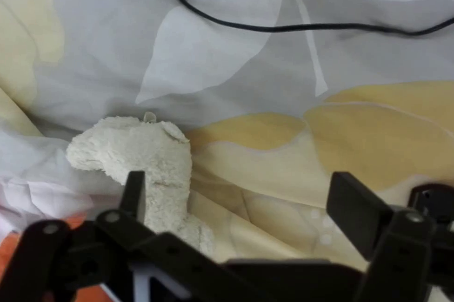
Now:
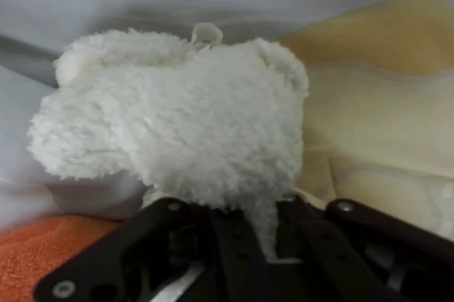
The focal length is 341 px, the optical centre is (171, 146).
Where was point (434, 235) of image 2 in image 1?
on the gripper
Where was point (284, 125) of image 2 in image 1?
[174, 173]
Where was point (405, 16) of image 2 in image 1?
[255, 120]
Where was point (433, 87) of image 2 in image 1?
[276, 154]
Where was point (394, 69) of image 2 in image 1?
[252, 146]
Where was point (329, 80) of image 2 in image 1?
[221, 150]
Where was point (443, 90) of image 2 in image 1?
[282, 156]
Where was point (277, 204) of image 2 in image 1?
on the gripper
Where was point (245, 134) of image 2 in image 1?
[157, 176]
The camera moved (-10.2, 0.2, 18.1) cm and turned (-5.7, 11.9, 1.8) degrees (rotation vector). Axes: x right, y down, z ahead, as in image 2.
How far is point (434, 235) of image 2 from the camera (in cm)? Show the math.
Match in image 1: it moves with the camera, so can't triangulate
Estimated depth ≈ 10.5 cm
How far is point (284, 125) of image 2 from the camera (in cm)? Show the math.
Match in image 1: (174, 173)
Lens distortion: small
Without the rotation = (174, 173) rotated by (5.7, -11.9, -1.8) degrees = (103, 140)
Parallax in x = 103 − 284 = -181 px
Pixels from centre = 103 − 171 = -68 px
Depth = (focal length × move right − pixels from centre × move ahead) / parallax = (341 × (-10.2) − (-68) × 18.1) / (-181) = (-3478.2 − (-1230.8)) / (-181) = -2247.4 / (-181) = 12.4 cm
